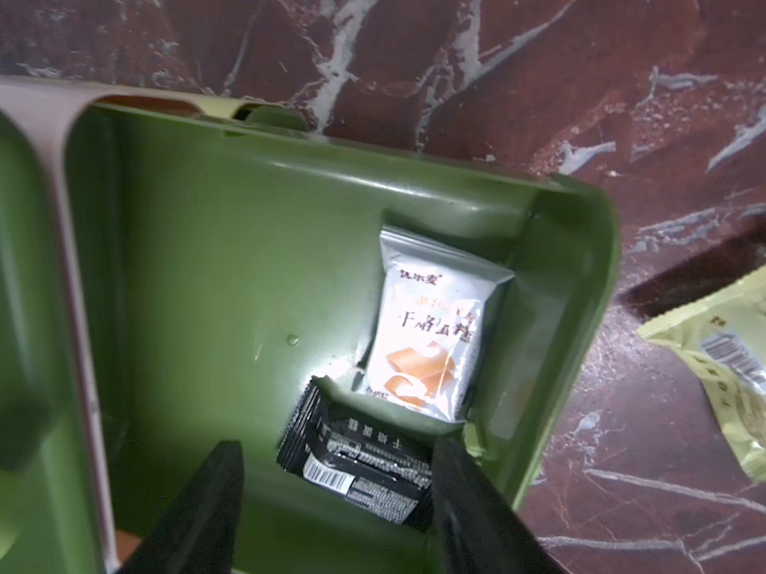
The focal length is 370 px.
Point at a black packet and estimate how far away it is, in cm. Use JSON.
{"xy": [350, 453], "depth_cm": 18.4}
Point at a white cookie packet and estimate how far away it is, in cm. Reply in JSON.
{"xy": [441, 282], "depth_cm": 15.1}
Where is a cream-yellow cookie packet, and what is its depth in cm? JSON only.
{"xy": [741, 383], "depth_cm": 16.4}
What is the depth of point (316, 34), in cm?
21.8
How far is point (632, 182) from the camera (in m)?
0.177
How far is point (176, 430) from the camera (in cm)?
21.7
